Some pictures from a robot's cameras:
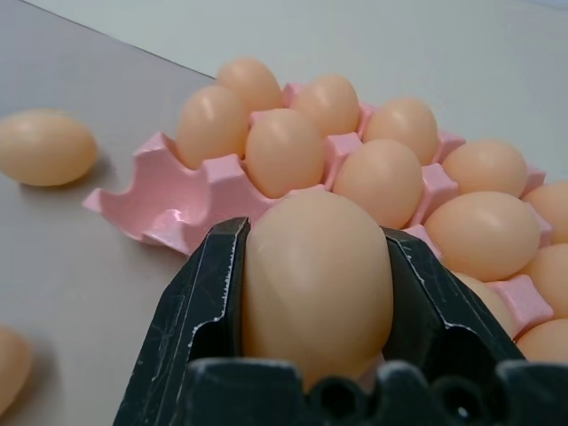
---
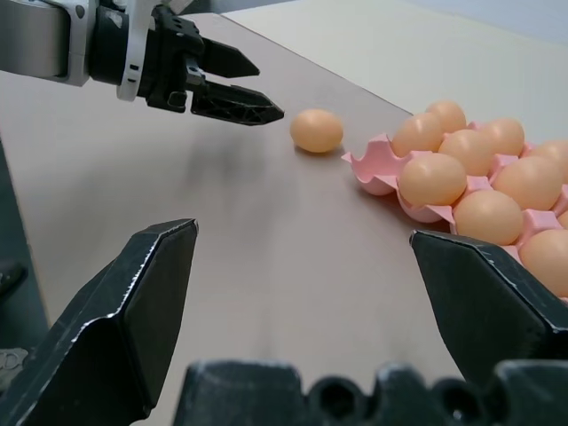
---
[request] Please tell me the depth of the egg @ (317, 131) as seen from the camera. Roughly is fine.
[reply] ~316 mm
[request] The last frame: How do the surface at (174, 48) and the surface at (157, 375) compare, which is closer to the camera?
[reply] The surface at (157, 375)
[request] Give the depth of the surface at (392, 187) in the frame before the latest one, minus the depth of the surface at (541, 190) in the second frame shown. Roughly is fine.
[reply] -75 mm
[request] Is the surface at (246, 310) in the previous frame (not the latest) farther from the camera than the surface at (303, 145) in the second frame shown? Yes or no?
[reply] No
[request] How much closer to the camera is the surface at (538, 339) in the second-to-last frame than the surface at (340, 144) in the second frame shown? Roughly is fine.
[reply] 226 mm
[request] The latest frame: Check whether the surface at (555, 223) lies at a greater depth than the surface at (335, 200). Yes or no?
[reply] No
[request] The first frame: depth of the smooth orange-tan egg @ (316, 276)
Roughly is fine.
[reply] ~71 mm
